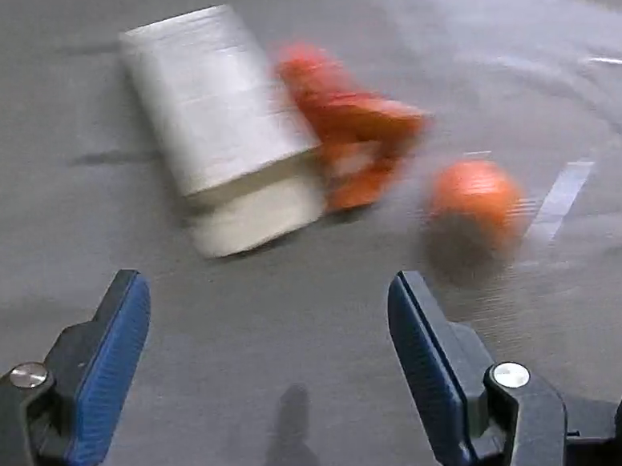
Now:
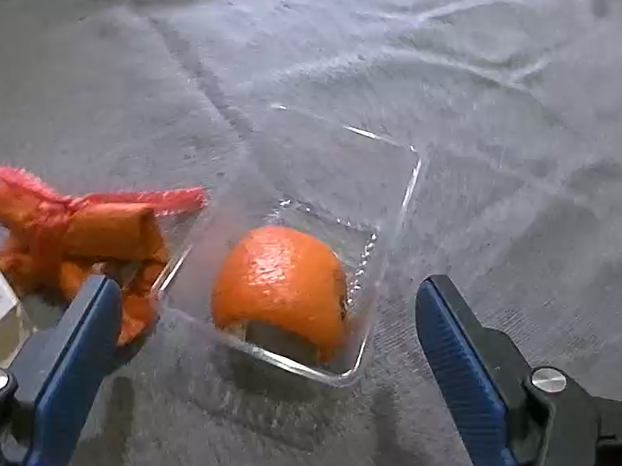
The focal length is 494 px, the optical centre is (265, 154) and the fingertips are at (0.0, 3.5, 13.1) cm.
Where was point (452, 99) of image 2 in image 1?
[594, 128]
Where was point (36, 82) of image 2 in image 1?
out of view
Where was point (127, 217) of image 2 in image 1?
[398, 117]
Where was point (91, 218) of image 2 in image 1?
[374, 109]
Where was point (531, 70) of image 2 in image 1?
out of view
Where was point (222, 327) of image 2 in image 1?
[434, 214]
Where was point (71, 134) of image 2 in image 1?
[334, 40]
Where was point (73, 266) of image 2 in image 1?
[341, 138]
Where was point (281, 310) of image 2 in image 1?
[491, 216]
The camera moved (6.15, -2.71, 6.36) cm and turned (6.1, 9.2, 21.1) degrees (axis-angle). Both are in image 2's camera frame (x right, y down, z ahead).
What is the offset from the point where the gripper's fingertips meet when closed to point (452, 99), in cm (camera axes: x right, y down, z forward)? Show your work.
Match in image 1: (594, 128)
Lens distortion: too large to triangulate
Depth by eye: about 23.6 cm
Right of the camera: about 9.5 cm
Down from the camera: about -2.8 cm
Offset = (right, down, depth) - fingertips = (9.5, -2.8, 23.6) - (0.0, 3.5, 13.1) = (9.5, -6.3, 10.5) cm
Between the fingers? no
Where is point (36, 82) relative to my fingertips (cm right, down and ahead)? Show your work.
Match in image 1: out of view, so can't triangulate
Depth by eye: about 23.7 cm
Right of the camera: about -12.0 cm
Down from the camera: about -3.8 cm
Offset = (right, down, depth) - fingertips = (-12.0, -3.8, 23.7) - (0.0, 3.5, 13.1) = (-12.0, -7.3, 10.6) cm
Between the fingers? no
